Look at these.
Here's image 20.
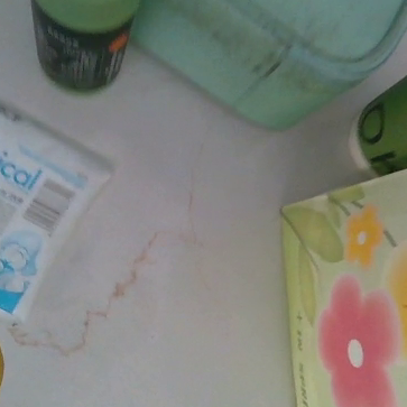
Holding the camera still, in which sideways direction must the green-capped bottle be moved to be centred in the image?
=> right
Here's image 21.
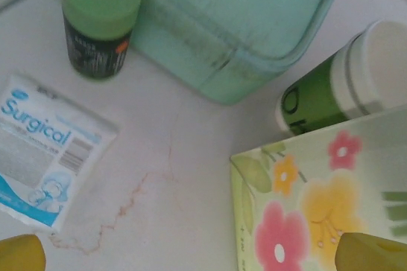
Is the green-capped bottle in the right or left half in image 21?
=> left
